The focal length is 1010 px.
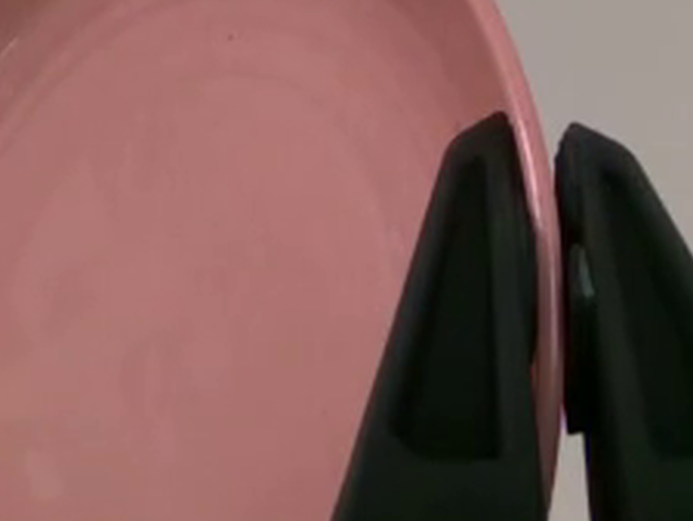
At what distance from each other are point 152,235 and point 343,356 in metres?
0.045

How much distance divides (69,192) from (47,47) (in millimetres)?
27

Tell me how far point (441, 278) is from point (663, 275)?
0.80 inches

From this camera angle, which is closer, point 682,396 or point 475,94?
point 682,396

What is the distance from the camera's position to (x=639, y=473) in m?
0.074

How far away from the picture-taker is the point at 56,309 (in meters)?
0.179

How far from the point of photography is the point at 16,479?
0.175 m

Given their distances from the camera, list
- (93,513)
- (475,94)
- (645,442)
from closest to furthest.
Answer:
(645,442) → (475,94) → (93,513)

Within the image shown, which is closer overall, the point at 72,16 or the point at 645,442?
the point at 645,442

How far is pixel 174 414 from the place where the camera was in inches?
6.32

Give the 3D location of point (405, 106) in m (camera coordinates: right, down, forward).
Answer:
(0.008, -0.021, 0.138)

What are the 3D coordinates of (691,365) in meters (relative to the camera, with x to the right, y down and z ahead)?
(0.030, 0.009, 0.084)

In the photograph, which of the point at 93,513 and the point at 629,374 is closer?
the point at 629,374

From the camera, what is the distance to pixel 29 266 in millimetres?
184

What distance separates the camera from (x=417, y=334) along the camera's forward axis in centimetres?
8.9

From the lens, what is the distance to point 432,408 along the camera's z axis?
0.083 meters

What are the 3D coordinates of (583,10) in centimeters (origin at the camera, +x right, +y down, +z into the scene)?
(13.7, -14.4, 56.3)

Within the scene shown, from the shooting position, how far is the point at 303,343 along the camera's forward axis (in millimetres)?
148

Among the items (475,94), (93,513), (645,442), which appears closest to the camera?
(645,442)

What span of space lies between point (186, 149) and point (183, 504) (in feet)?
0.182

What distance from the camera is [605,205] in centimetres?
9.9

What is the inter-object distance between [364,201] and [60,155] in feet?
0.220

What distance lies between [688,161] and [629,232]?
0.369 m
